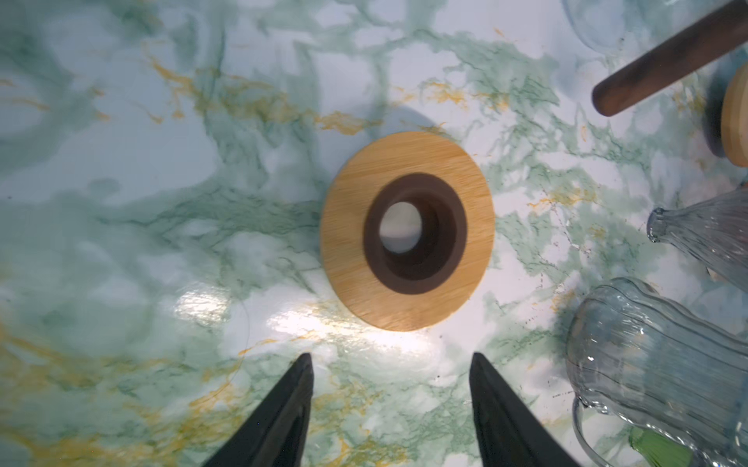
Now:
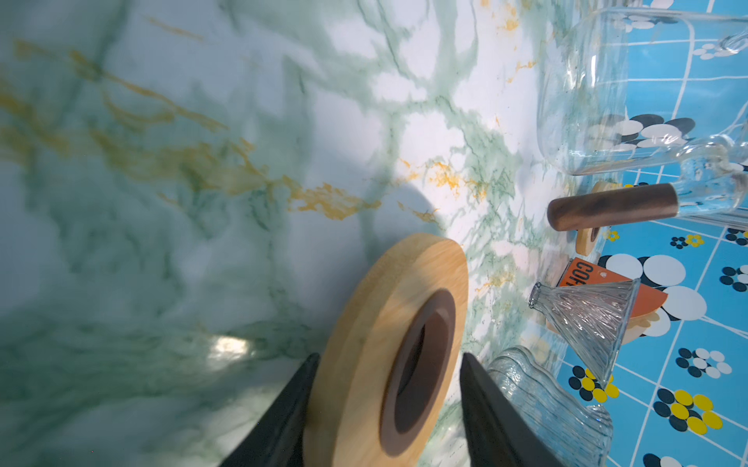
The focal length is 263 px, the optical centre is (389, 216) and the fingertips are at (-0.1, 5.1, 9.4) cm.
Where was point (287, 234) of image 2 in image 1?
[317, 145]
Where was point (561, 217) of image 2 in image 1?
[604, 97]
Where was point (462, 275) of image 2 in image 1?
[465, 167]
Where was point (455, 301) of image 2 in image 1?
[456, 189]
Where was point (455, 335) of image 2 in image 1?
[472, 225]
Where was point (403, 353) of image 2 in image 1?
[376, 209]
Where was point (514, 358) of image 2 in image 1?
[619, 288]
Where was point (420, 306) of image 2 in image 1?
[391, 179]
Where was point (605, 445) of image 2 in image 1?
out of view
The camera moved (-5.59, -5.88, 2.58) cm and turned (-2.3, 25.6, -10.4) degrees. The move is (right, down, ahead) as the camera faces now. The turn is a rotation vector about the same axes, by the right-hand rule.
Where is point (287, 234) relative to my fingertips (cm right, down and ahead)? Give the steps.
In image 1: (317, 145)
Lens distortion: small
With the camera's turn undone = (317, 145) rotated by (2.3, -25.6, 10.4) degrees = (181, 85)
Shift in y = 85 − 234 = -149 px
Pixels from centre = 85 − 216 = -131 px
Depth = (focal length × move down − pixels from centre × move ahead) / shift = (263 × (-5.88) − (-131) × 2.58) / (-149) = (-1546.44 − (-337.98)) / (-149) = -1208.46 / (-149) = 8.1 cm
Right of the camera = (x − centre x) × depth / focal length = (287 − 389) × 8.1 / 263 = -3.1 cm
Down from the camera = (y − centre y) × depth / focal length = (234 − 216) × 8.1 / 263 = 0.6 cm
From the fingertips = (right, down, depth) − fingertips = (-3.1, 0.6, 8.1) − (-0.1, 5.1, 9.4) = (-3.0, -4.5, -1.3) cm
If I closed now, would that point be between the fingertips? no
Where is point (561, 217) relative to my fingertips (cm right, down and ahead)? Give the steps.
In image 1: (604, 97)
Lens distortion: small
With the camera's turn undone = (604, 97) rotated by (2.3, -25.6, 10.4) degrees = (469, 135)
Shift in x = 469 − 561 = -92 px
Pixels from centre = 469 − 389 = 80 px
Depth = (focal length × move right − pixels from centre × move ahead) / shift = (263 × (-5.59) − 80 × 2.58) / (-92) = (-1470.17 − 206.4) / (-92) = -1676.57 / (-92) = 18.2 cm
Right of the camera = (x − centre x) × depth / focal length = (561 − 389) × 18.2 / 263 = 11.9 cm
Down from the camera = (y − centre y) × depth / focal length = (217 − 216) × 18.2 / 263 = 0.1 cm
From the fingertips = (right, down, depth) − fingertips = (11.9, 0.1, 18.2) − (-0.1, 5.1, 9.4) = (12.0, -5.0, 8.8) cm
If I closed now, would that point be between the fingertips? no
